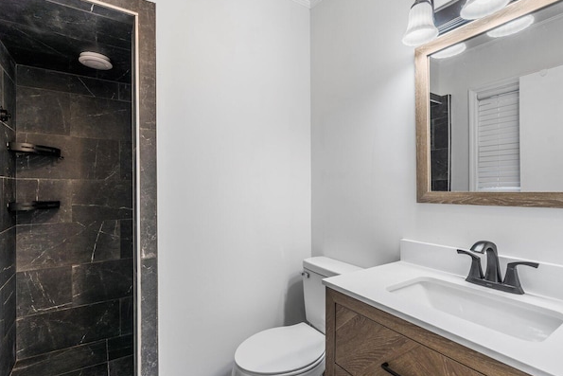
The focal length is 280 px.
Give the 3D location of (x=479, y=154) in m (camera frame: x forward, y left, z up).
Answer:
(1.14, -0.78, 0.13)

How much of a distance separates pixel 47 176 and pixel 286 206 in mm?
1724

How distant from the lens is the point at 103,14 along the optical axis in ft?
4.36

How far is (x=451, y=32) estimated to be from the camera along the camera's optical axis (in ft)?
3.94

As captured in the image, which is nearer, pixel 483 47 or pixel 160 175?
pixel 483 47

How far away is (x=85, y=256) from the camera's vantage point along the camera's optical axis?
213 cm

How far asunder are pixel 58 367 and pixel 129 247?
2.80 ft

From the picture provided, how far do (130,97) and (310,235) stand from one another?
6.05ft

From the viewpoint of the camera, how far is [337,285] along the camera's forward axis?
3.40 feet

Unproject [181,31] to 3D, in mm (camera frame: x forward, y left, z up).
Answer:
(1458, 518, 805)

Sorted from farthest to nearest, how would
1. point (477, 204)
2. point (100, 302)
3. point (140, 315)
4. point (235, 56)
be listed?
point (100, 302) > point (235, 56) > point (140, 315) > point (477, 204)

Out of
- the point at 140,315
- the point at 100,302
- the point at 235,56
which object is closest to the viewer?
the point at 140,315

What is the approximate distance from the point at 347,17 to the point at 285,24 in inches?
16.0

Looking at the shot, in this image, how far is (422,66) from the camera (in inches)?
51.0

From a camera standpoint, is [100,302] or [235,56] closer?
[235,56]

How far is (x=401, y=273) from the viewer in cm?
120

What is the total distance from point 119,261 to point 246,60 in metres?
1.83

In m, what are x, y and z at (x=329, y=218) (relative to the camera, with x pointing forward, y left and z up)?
(1.80, -0.30, -0.19)

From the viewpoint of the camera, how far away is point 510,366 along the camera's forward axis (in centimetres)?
62

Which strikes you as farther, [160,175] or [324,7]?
[324,7]

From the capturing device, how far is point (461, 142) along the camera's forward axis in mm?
1198

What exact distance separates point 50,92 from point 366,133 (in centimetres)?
221

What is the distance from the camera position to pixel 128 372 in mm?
1873
